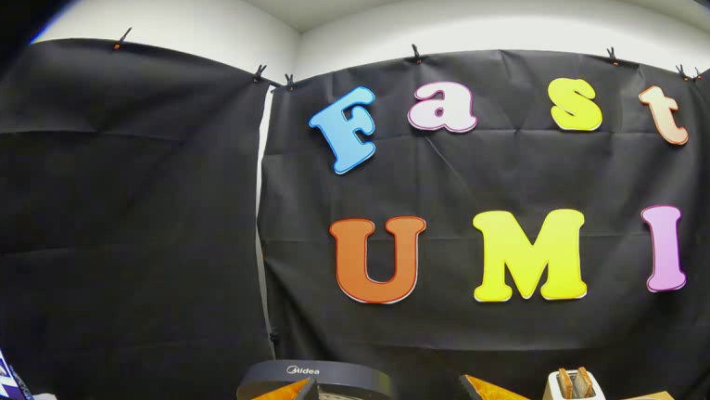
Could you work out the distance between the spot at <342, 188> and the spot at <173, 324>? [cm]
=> The straight-line distance between the spot at <342, 188> and the spot at <173, 324> is 76.0cm.
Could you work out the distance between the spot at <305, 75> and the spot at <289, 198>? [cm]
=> The straight-line distance between the spot at <305, 75> and the spot at <289, 198> is 67.1cm.
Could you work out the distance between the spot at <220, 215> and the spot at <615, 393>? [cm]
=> The straight-line distance between the spot at <220, 215> and the spot at <615, 393> is 147.4cm.
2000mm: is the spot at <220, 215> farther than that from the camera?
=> no
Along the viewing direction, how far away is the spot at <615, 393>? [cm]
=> Relative to the camera, the spot at <615, 393> sits at a depth of 42.9cm.
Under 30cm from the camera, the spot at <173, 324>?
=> no
